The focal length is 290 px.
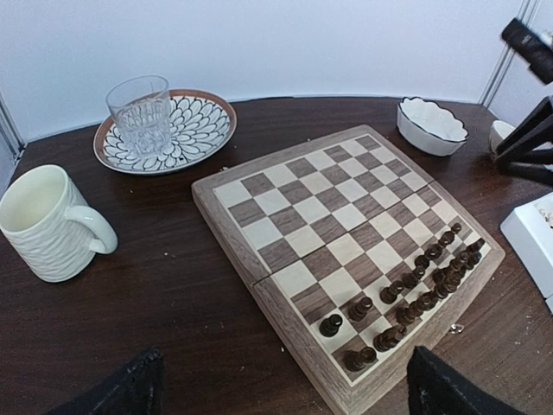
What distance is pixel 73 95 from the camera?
38.9cm

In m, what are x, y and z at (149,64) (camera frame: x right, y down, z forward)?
(-0.226, -0.254, 0.407)

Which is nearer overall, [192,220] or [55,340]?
[55,340]

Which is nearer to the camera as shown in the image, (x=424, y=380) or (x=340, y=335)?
(x=424, y=380)

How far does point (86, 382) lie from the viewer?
7.53 inches

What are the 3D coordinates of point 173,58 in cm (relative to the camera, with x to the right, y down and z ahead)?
(-18.6, -26.4, 41.5)

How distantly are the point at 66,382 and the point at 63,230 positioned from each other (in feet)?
0.472

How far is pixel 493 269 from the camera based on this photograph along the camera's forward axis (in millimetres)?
284

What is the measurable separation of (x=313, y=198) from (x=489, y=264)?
232 mm

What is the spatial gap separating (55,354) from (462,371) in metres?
0.406

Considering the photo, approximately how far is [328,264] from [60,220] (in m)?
0.257

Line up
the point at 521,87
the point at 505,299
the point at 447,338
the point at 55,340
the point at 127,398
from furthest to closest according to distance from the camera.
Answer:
the point at 521,87
the point at 505,299
the point at 447,338
the point at 55,340
the point at 127,398

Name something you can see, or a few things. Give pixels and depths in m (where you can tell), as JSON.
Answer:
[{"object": "mug", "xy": [42, 220], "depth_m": 0.196}, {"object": "glass", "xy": [142, 112]}, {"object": "patterned plate", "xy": [202, 129], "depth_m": 0.411}, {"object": "small white bowl", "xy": [432, 125]}]

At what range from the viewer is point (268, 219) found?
0.975 ft

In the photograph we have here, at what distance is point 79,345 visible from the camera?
21.1cm

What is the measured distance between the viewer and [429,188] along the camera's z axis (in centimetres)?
35.6

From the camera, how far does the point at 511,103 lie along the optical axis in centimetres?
62.6

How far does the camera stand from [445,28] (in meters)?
0.494
